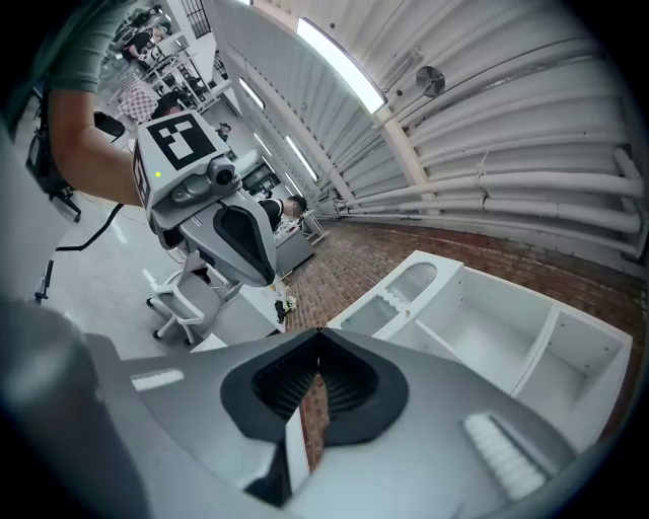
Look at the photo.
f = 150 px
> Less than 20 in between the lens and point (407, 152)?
no
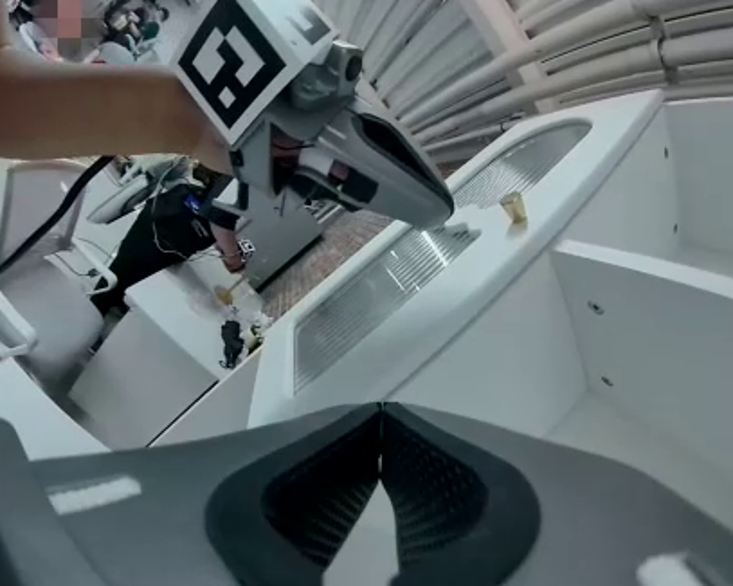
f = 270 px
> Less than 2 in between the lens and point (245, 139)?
no
